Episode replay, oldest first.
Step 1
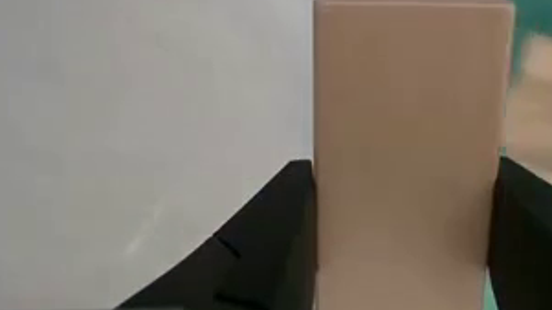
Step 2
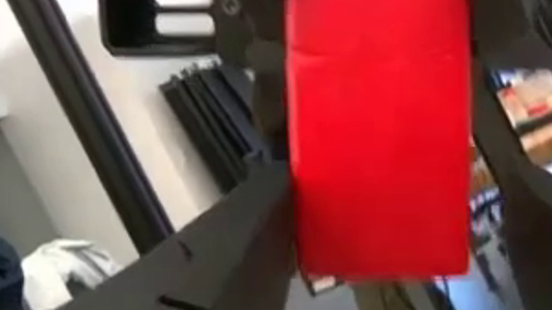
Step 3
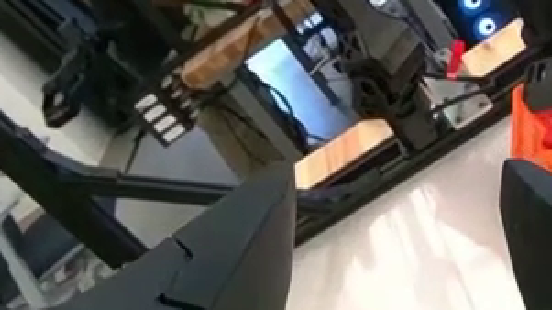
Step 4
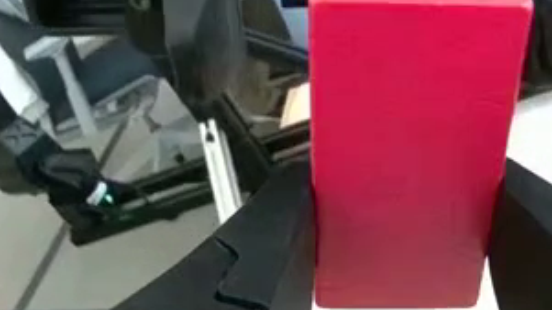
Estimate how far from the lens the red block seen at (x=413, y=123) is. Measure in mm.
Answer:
87 mm
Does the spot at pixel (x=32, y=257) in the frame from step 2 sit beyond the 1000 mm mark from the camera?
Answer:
yes
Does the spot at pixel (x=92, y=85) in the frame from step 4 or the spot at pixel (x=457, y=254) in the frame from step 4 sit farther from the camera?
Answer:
the spot at pixel (x=92, y=85) in the frame from step 4
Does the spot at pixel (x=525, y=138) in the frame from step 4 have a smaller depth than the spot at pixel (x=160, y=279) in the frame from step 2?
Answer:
no
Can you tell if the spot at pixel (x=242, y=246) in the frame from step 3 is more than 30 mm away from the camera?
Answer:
yes
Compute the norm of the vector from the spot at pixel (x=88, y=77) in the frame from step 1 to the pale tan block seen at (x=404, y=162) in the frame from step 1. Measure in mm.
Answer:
186 mm
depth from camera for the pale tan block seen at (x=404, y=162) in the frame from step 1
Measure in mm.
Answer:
96 mm
